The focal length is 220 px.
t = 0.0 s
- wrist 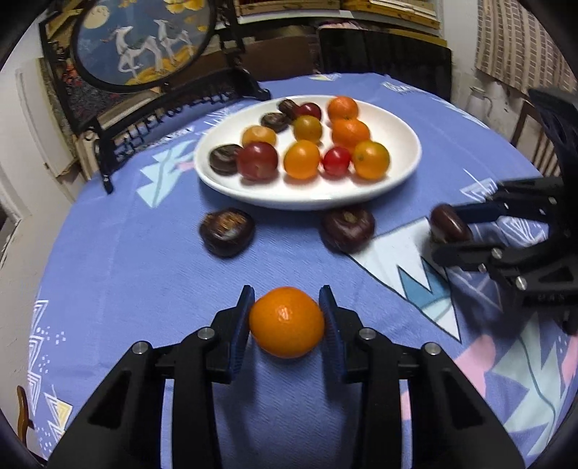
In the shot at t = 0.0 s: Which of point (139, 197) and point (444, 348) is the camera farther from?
Point (139, 197).

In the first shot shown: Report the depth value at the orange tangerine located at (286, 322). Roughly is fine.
About 89 millimetres.

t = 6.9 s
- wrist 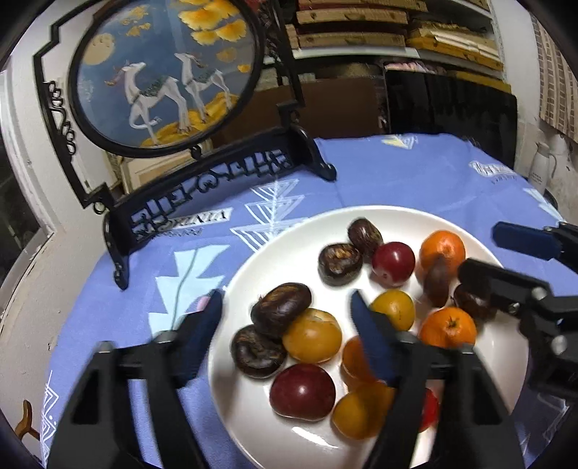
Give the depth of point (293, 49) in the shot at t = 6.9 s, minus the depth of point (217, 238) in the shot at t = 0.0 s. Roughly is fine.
576 millimetres.

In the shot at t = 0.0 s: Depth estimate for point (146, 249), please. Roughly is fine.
About 187 millimetres.

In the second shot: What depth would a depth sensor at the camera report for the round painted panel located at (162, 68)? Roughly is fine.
About 203 millimetres.

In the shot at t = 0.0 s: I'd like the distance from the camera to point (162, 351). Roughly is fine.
About 69 millimetres.

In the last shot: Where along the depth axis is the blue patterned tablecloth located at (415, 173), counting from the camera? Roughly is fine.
About 322 millimetres.

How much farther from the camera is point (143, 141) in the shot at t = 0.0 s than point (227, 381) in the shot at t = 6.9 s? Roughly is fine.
222 millimetres.

